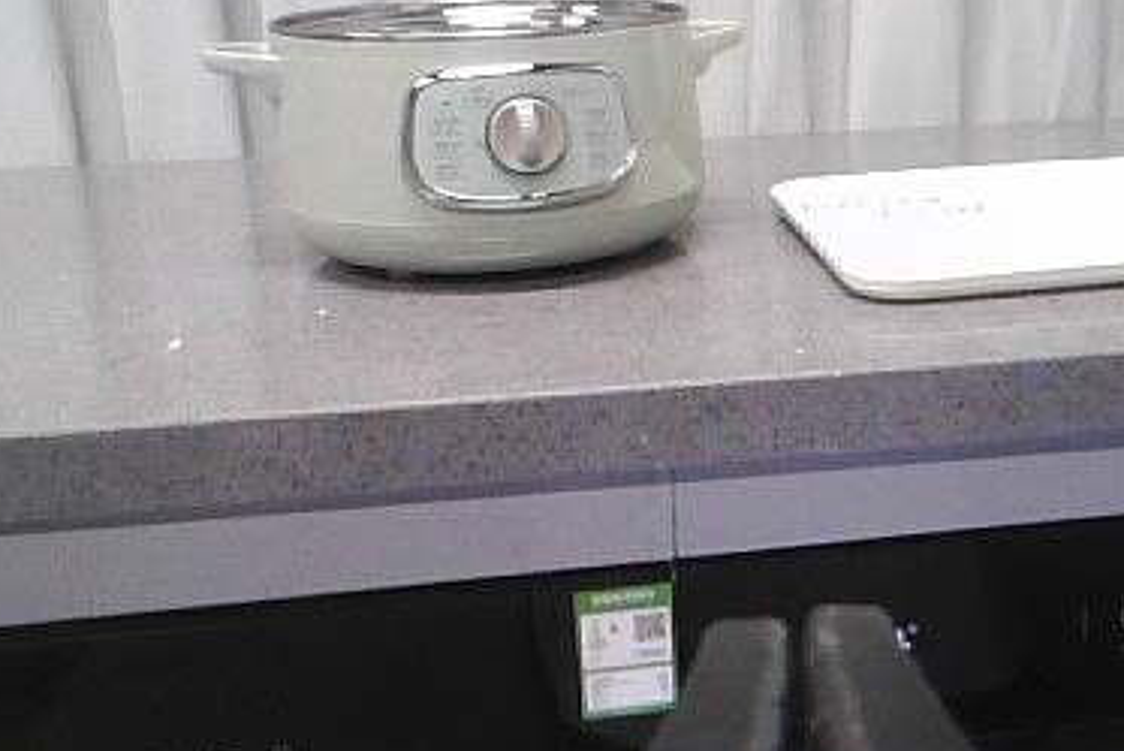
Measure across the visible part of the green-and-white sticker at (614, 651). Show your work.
Real span ≈ 4.3 cm
Endpoints: (580, 654), (673, 647)
Span in the image = √((673 - 580)² + (654 - 647)²) = 93 px
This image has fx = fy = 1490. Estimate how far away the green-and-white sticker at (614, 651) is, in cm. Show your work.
Depth = focal length · real span / span in the image = 1490 · 4.3 / 93 = 68.9 cm
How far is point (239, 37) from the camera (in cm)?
120.2
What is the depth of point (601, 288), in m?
0.800
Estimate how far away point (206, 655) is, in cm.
65.5
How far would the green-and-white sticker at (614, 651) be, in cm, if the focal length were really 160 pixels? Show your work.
Depth = focal length · real span / span in the image = 160 · 4.3 / 93 = 7.4 cm
